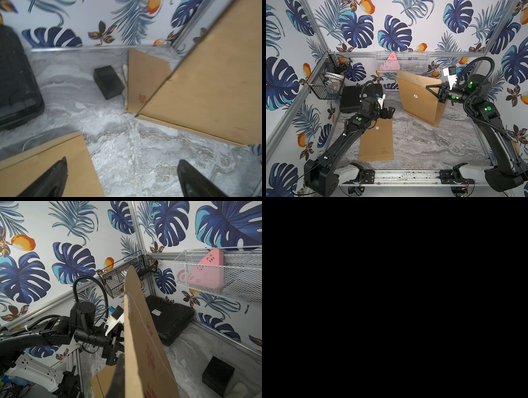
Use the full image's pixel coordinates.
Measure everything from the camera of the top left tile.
[request] What is the real-world size of the small black box located at 108,81 at its longest? Use millimetres. No need to be exact. Tell me briefly.
[reply] Around 119 mm, longest side.
[request] Tell me if the small black box located at 108,81 would slide into a 200 mm opening without touching the sides. Write 1 for yes and 0 for no.
[reply] 1
[request] How far away from the viewer does the small black box located at 108,81 sit? Use millimetres. No need to be exact. Answer in a sentence.
[reply] That's 422 mm.
